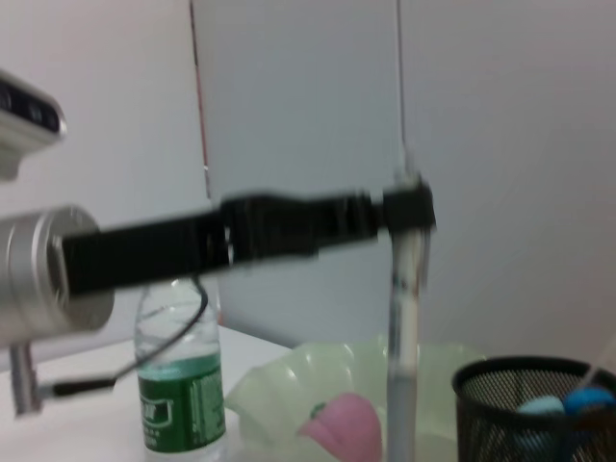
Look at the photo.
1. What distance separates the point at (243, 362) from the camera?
67.9 centimeters
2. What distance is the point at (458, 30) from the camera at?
47.6 centimeters
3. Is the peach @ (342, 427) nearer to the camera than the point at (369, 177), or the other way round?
the peach @ (342, 427)
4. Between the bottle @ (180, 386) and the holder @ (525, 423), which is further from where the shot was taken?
the bottle
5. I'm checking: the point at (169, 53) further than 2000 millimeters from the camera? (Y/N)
N
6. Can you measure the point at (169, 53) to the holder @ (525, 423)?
70.6 centimeters
